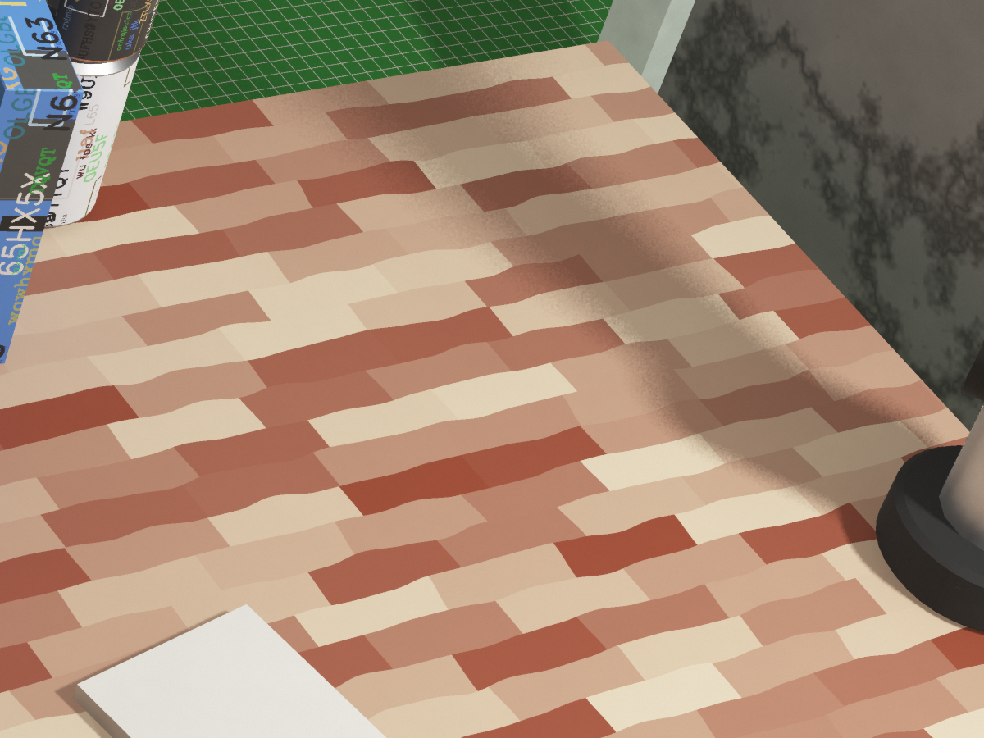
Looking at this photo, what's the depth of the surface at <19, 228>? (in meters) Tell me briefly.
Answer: The surface at <19, 228> sits 1.97m from the camera.
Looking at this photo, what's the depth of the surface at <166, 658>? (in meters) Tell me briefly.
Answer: The surface at <166, 658> sits 1.89m from the camera.
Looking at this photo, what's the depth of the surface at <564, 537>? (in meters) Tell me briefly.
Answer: The surface at <564, 537> sits 2.05m from the camera.
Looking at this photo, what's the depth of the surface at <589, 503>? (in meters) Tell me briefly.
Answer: The surface at <589, 503> sits 2.08m from the camera.
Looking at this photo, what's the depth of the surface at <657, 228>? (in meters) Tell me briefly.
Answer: The surface at <657, 228> sits 2.28m from the camera.
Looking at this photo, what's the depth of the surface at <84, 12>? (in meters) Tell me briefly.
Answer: The surface at <84, 12> sits 2.03m from the camera.
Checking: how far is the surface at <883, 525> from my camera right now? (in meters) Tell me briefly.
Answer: Seen from the camera, the surface at <883, 525> lies at a depth of 2.12m.
